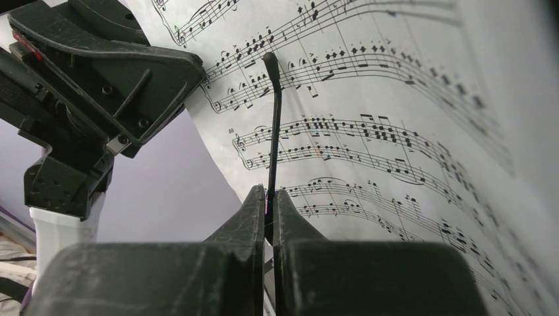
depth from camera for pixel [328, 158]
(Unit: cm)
15.6 cm

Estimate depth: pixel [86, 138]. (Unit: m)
0.278 m

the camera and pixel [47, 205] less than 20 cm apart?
no

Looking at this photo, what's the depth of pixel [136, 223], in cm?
68.6 cm

